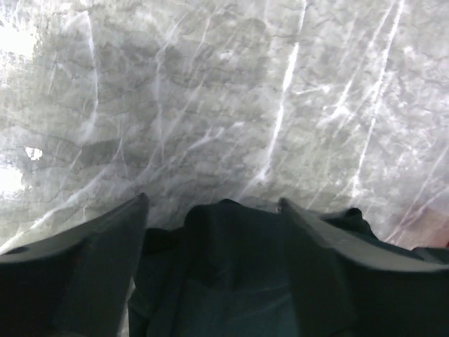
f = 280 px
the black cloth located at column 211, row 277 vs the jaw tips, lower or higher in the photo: Lower.
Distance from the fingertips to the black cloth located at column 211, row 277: 7.3 cm.
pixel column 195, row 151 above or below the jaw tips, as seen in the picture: Above.
